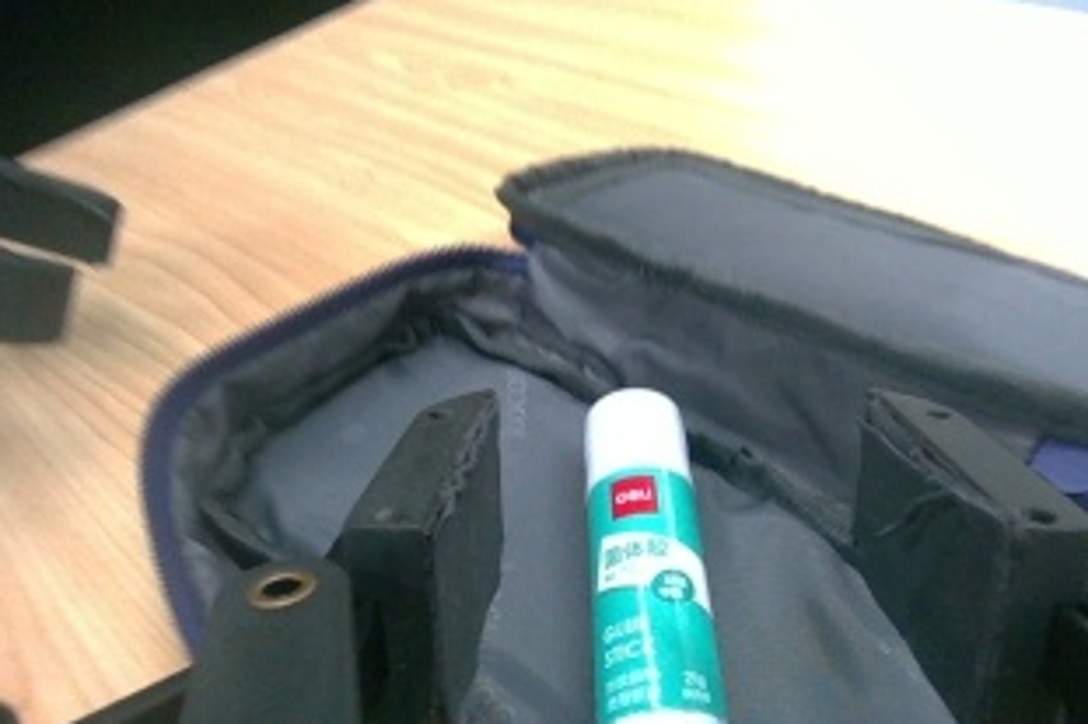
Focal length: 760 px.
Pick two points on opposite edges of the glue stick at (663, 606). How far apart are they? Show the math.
Actual span ≈ 2.3 cm
Edge pixels: (595, 609), (707, 605)
Span in the image = √((707 − 595)² + (609 − 605)²) = 112 px
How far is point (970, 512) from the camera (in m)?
0.075
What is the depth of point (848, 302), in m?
0.195
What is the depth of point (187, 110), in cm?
41.0
